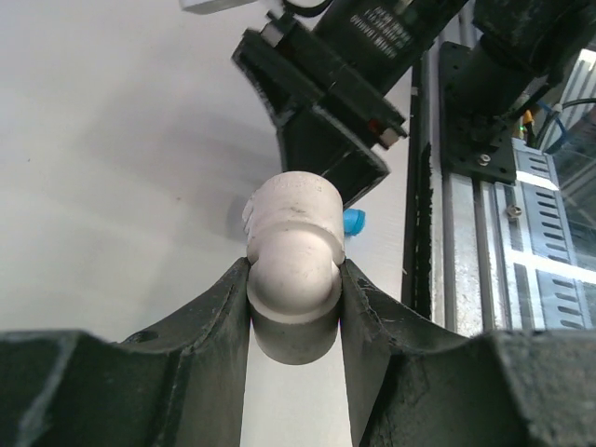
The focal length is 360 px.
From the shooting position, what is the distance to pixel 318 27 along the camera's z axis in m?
0.198

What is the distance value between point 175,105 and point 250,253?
0.239m

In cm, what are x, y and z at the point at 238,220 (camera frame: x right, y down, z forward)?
(-4.6, -0.3, 27.0)

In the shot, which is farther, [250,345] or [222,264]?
[222,264]

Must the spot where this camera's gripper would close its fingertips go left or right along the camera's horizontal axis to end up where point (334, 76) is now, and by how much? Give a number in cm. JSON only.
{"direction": "right", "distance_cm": 1.9}

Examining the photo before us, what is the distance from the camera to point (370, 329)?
81mm

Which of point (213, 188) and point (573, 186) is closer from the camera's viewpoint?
point (213, 188)

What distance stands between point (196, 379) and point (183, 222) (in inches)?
8.30

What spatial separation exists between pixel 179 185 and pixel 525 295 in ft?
0.914

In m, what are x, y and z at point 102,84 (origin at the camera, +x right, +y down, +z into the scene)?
(-0.175, -0.123, 0.317)

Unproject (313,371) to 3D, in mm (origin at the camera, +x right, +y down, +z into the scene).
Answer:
(8, 92, 225)

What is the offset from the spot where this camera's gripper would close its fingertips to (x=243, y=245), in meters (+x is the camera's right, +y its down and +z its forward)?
(-0.039, -0.003, 0.112)

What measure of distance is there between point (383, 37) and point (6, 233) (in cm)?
26.2

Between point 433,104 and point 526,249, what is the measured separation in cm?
17.1

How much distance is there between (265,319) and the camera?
11.7 centimetres

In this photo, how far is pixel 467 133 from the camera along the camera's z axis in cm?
34.3

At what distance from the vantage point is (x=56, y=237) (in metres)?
0.240

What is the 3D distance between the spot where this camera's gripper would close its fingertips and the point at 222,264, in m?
0.114

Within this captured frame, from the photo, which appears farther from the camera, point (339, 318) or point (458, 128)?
point (458, 128)

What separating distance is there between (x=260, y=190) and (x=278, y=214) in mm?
22

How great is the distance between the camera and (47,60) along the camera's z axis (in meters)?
0.320

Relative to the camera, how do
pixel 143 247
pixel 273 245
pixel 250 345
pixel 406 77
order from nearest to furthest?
1. pixel 273 245
2. pixel 250 345
3. pixel 143 247
4. pixel 406 77

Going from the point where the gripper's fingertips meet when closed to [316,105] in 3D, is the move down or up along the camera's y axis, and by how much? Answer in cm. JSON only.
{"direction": "up", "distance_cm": 7.8}

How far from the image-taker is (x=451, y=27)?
18.11 inches

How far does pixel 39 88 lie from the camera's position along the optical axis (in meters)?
0.303

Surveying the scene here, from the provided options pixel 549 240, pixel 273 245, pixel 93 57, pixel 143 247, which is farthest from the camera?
pixel 93 57

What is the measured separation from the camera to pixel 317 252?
12.0cm
